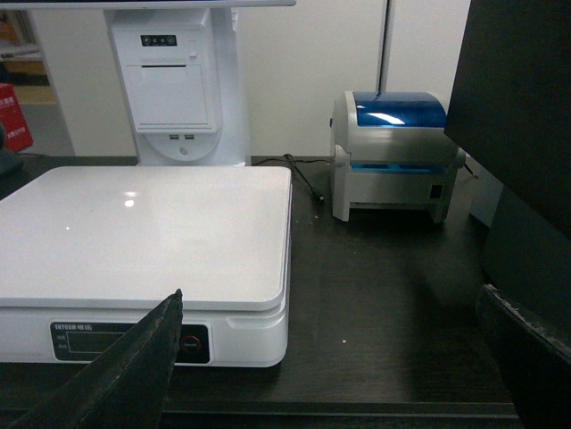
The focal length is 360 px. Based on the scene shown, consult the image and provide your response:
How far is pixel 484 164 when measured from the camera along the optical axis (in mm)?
350

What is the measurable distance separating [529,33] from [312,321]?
324 millimetres

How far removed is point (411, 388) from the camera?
0.327 meters

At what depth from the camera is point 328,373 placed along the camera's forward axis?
339mm

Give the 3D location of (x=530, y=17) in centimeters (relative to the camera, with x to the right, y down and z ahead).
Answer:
(18.6, -16.0, 27.8)

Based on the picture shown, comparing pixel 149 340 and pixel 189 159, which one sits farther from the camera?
pixel 189 159

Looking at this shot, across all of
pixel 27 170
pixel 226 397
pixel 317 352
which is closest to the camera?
pixel 226 397

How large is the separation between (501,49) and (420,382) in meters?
0.309

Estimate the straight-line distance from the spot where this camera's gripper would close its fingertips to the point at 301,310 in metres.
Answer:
0.315

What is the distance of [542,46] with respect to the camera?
264mm

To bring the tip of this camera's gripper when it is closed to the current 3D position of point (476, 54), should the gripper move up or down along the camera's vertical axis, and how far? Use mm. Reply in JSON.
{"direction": "up", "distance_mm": 191}

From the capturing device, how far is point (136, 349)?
0.249 ft

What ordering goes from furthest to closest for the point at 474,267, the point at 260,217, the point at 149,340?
1. the point at 474,267
2. the point at 260,217
3. the point at 149,340

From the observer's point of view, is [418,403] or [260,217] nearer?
[418,403]

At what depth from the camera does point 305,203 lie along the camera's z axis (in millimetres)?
629

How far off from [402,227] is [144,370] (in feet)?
1.724

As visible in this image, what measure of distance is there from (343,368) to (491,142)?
9.96 inches

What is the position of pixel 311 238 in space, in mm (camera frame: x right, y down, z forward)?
(30, 23, 536)

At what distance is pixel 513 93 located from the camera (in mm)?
297

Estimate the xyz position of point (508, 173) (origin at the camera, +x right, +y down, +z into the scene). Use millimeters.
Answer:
(183, -41, 300)

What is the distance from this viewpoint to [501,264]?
0.425 meters

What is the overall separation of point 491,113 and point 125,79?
480 millimetres

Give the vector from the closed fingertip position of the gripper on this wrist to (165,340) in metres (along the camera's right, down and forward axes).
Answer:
(-0.040, 0.006, -0.014)

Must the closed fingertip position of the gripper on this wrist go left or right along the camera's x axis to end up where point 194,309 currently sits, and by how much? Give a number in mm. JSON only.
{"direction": "left", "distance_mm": 89}

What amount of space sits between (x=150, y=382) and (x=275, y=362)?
0.842 feet

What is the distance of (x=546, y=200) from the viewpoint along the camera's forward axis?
0.256 m

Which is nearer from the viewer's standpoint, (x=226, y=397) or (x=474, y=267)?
(x=226, y=397)
